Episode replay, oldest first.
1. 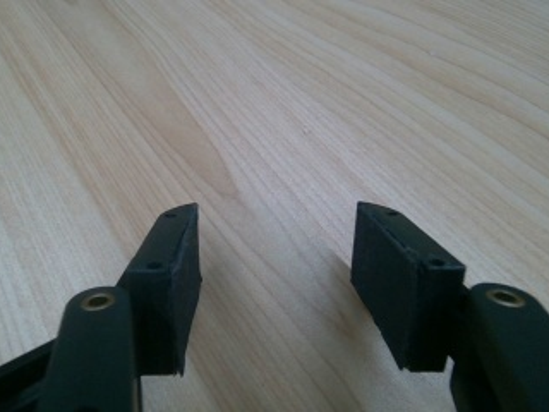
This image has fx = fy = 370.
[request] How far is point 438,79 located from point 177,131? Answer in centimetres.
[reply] 10.8 centimeters
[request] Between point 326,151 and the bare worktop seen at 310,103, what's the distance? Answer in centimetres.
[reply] 2.5 centimeters
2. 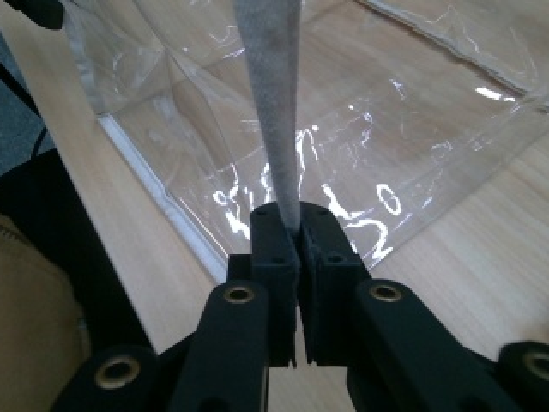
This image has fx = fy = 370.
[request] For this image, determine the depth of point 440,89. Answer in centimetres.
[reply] 27.1 centimeters
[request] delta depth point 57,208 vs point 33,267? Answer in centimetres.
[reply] 9.2 centimeters
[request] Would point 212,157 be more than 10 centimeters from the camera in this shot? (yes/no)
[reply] yes
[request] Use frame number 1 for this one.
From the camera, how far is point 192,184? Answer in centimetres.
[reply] 12.3 centimeters
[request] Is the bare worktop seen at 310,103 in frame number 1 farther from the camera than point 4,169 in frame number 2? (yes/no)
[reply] no
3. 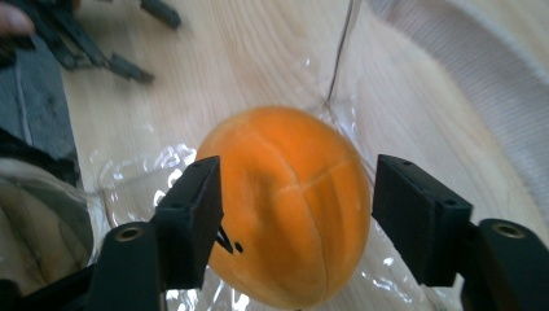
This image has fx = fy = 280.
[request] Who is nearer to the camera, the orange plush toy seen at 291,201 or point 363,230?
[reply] the orange plush toy seen at 291,201
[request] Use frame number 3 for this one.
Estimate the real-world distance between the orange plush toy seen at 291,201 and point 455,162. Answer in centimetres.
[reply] 19.7 centimeters
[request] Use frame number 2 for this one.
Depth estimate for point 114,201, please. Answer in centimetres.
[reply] 22.7 centimeters
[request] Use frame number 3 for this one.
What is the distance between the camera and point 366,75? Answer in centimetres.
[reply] 27.2 centimeters
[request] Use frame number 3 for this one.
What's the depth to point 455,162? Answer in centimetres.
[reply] 24.6 centimeters
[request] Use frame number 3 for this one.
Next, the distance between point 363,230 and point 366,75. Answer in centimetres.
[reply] 17.9 centimeters
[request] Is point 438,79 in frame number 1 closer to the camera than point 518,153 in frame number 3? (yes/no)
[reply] no
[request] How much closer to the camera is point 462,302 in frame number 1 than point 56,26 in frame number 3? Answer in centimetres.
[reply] 16.3 centimeters
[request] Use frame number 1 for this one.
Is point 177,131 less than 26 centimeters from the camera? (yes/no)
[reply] yes
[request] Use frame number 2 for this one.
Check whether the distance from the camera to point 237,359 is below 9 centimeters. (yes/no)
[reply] yes
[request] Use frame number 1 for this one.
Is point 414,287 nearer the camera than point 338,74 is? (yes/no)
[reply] yes
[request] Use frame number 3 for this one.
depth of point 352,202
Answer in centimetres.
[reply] 13.8 centimeters
